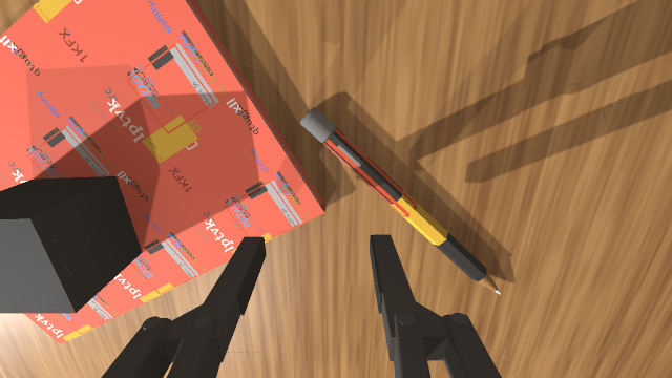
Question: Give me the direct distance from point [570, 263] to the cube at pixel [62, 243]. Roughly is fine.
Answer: Best guess: 244 millimetres.

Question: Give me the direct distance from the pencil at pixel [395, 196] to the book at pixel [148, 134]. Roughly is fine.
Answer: Best guess: 120 millimetres.

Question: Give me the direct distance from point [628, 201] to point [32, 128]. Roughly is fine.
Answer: Best guess: 292 millimetres.

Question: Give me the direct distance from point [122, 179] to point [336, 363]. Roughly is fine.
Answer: Best guess: 172 millimetres.

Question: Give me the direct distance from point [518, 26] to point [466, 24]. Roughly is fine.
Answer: Best guess: 21 millimetres.

